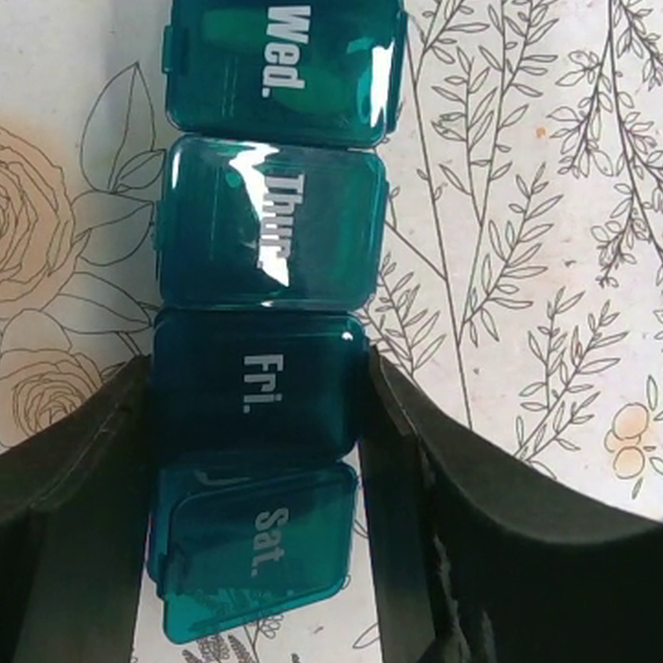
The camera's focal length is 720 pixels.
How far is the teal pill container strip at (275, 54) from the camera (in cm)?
12.4
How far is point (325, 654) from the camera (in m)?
0.172
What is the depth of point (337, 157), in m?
0.123
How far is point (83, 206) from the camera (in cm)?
14.5
